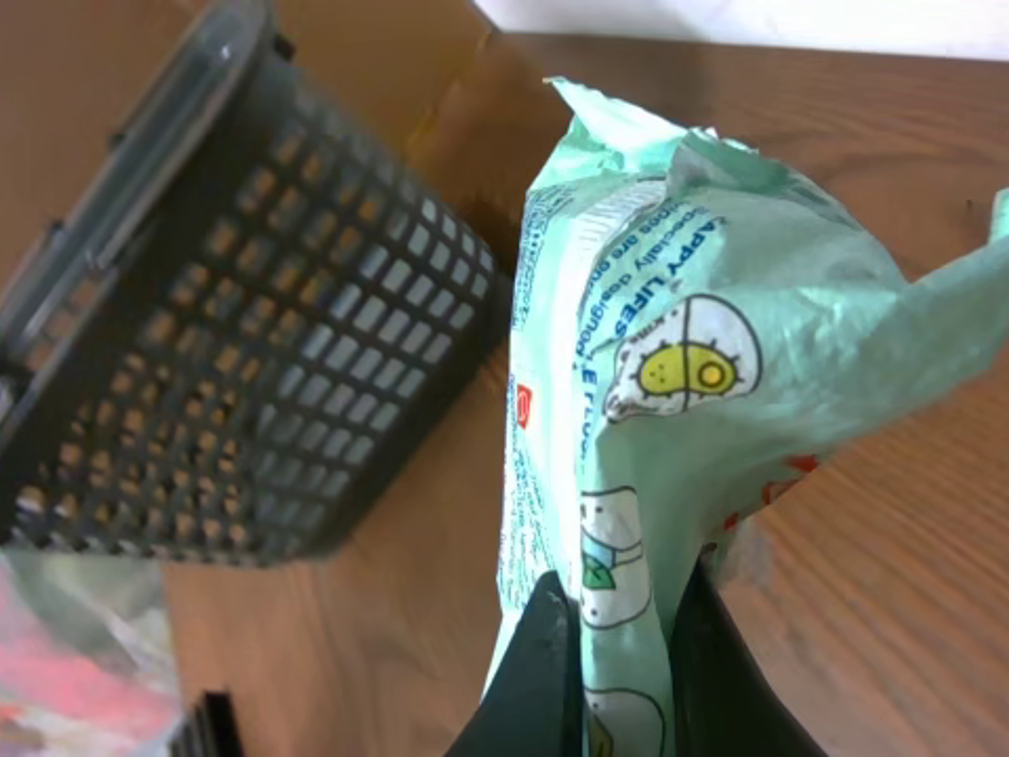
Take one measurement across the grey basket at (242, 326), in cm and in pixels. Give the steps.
Actual span ≈ 35.1 cm
Opposite edges: (83, 551), (373, 144)
Span in the image = √((373 − 83)² + (551 − 144)²) = 500 px
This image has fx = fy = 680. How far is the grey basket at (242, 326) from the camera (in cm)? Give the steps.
Distance from the camera = focal length × actual span / span in the image = 680 × 35.1 / 500 = 47.7 cm
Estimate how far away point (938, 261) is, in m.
0.375
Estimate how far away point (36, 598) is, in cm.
85.8
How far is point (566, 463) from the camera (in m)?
0.082
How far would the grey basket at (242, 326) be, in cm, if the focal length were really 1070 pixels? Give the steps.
Distance from the camera = focal length × actual span / span in the image = 1070 × 35.1 / 500 = 75.1 cm
